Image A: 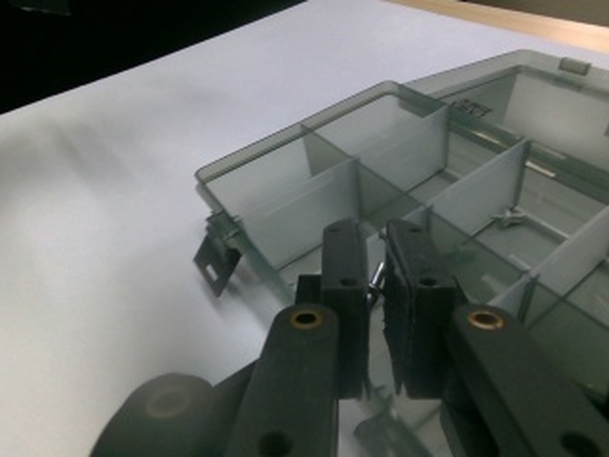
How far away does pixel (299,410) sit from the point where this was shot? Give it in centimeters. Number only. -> 5.1
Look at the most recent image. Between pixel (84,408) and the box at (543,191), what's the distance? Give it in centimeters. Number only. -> 22.2
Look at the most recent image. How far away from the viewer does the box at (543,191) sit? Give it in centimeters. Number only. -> 18.6
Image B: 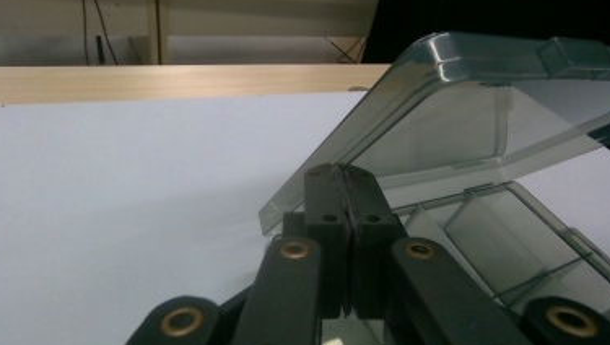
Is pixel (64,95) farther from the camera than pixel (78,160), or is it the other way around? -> pixel (64,95)
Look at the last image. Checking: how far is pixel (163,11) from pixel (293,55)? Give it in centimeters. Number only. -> 83.6
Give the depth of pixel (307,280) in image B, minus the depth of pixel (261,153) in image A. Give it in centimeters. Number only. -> -15.8
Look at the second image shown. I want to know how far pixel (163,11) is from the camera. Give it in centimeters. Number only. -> 130.4
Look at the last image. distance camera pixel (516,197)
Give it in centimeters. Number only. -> 24.7
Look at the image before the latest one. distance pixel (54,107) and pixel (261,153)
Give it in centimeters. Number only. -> 31.1
